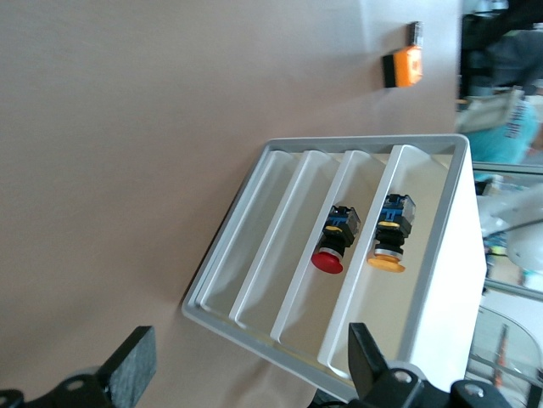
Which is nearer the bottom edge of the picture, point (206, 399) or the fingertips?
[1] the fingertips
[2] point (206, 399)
[2]
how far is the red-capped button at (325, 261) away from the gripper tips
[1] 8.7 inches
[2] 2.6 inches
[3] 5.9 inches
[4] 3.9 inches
[1]
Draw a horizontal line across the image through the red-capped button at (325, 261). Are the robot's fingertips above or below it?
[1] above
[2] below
[2]
